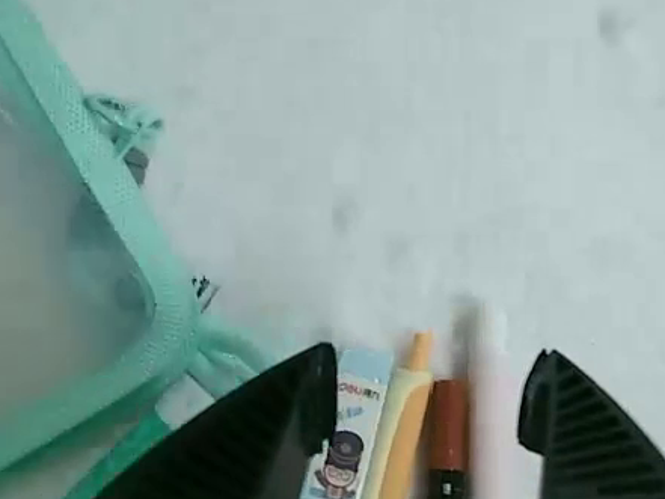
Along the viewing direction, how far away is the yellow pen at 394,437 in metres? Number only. 0.197
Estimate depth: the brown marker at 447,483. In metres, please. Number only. 0.196
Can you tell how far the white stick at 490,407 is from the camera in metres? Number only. 0.209
